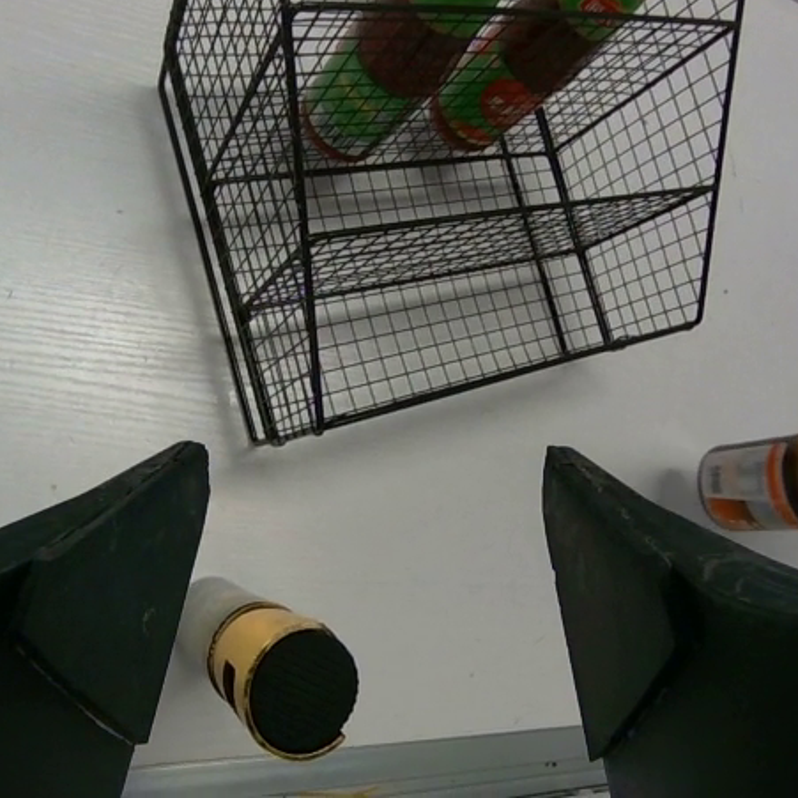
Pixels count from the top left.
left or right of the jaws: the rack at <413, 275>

Right, no doubt.

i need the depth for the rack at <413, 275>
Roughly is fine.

0.46 m, roughly.

